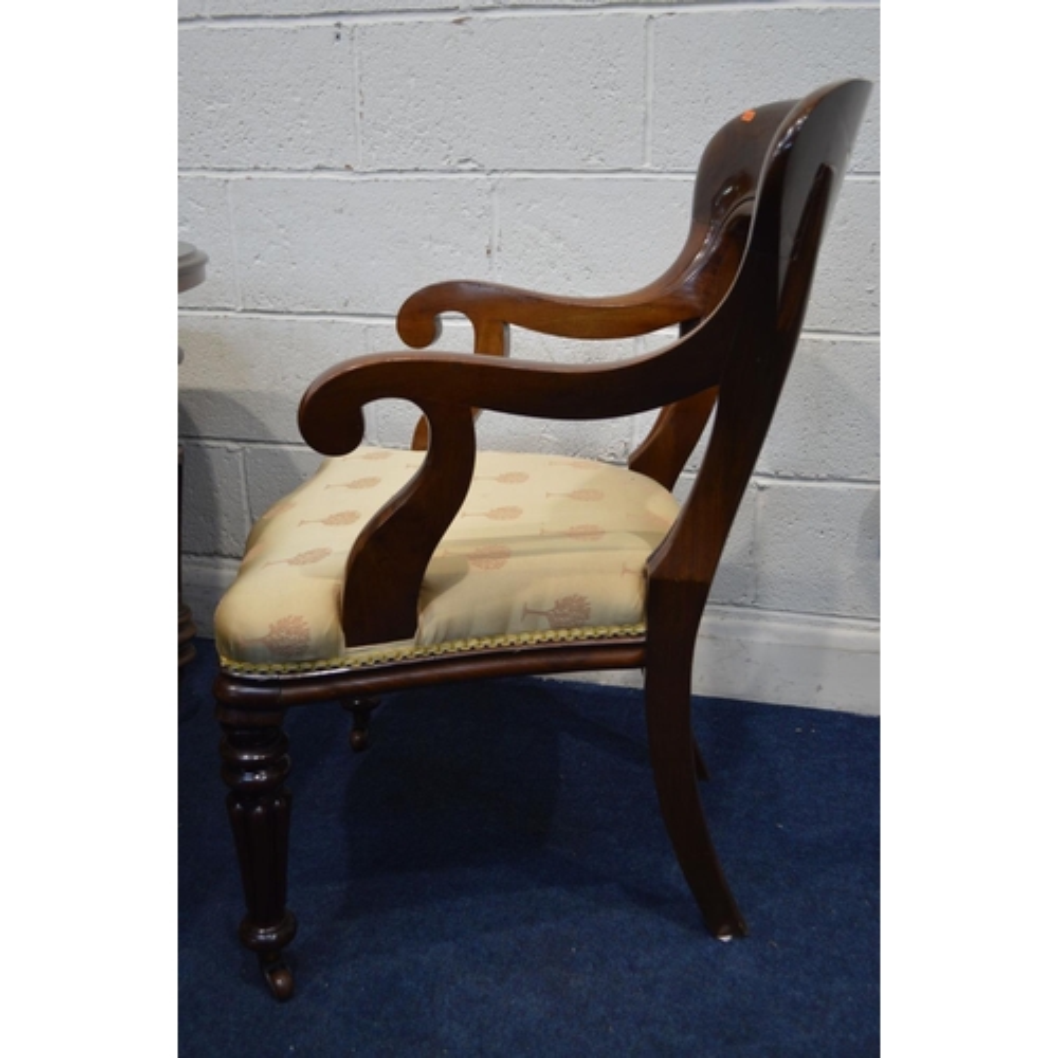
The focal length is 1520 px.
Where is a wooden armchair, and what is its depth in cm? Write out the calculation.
Pixel: (534, 519)
Endpoints: (235, 843), (864, 87)
Apparent size = √((864 − 235)² + (843 − 87)²) = 983 px
Real size ≈ 108.7 cm
Distance = focal length × real size / apparent size = 1520 × 108.7 / 983 = 168.1 cm
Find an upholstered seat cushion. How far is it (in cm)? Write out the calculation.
Pixel: (472, 574)
Endpoints: (223, 599), (671, 523)
Apparent size = √((671 − 223)² + (599 − 523)²) = 454 px
Real size ≈ 51.1 cm
Distance = focal length × real size / apparent size = 1520 × 51.1 / 454 = 171.1 cm
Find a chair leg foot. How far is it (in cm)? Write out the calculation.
Pixel: (686, 800)
Endpoints: (657, 673), (720, 938)
Apparent size = √((720 − 657)² + (938 − 673)²) = 272 px
Real size ≈ 32.3 cm
Distance = focal length × real size / apparent size = 1520 × 32.3 / 272 = 180.5 cm
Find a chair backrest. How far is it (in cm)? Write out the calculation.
Pixel: (750, 301)
Endpoints: (678, 576), (805, 98)
Apparent size = √((805 − 678)² + (576 − 98)²) = 495 px
Real size ≈ 51.4 cm
Distance = focal length × real size / apparent size = 1520 × 51.4 / 495 = 157.8 cm
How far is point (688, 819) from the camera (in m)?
1.818
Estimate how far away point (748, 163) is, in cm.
182.5
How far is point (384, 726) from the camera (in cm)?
237.8
